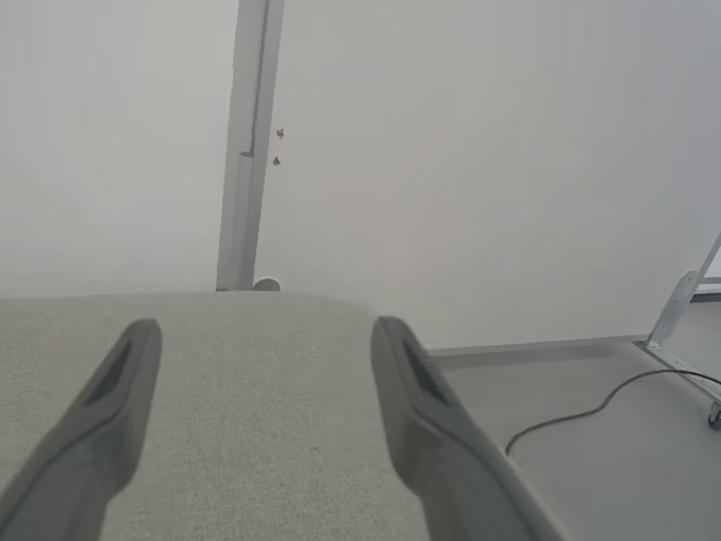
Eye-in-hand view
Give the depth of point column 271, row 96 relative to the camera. Its depth is about 66.7 centimetres.
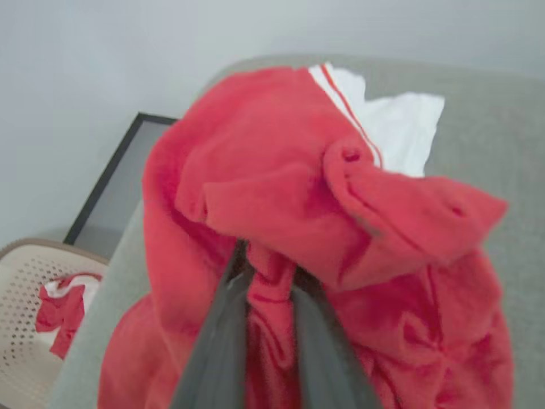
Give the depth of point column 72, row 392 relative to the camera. Its depth is about 18.9 centimetres.
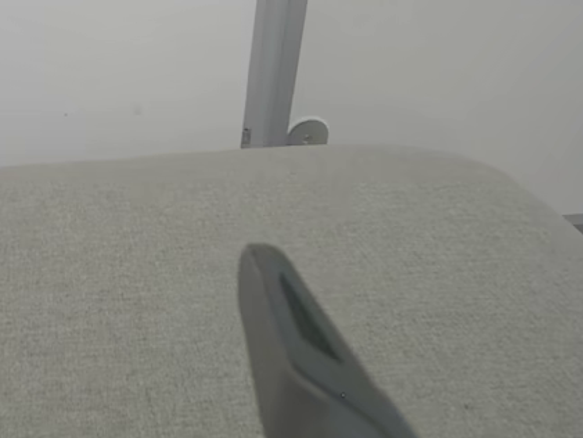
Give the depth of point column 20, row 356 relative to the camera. Its depth is about 29.7 centimetres.
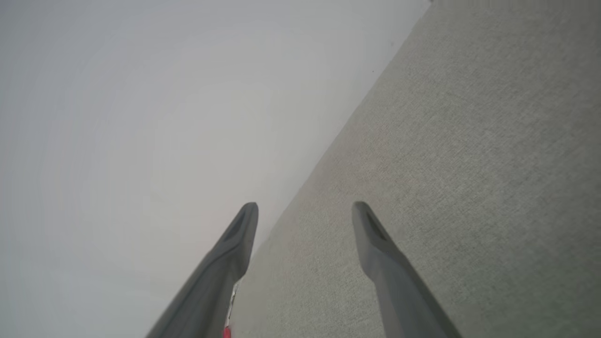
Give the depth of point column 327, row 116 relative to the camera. Its depth is about 59.5 centimetres.
